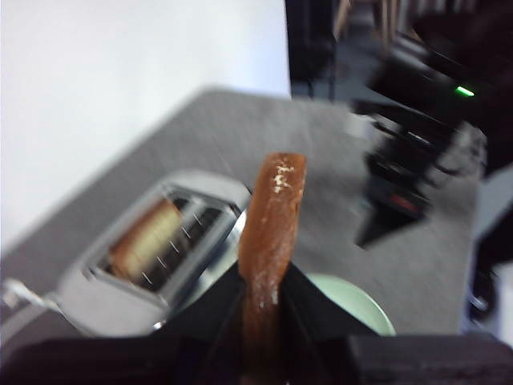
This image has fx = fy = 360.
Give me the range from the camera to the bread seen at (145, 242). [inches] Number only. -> 16.3
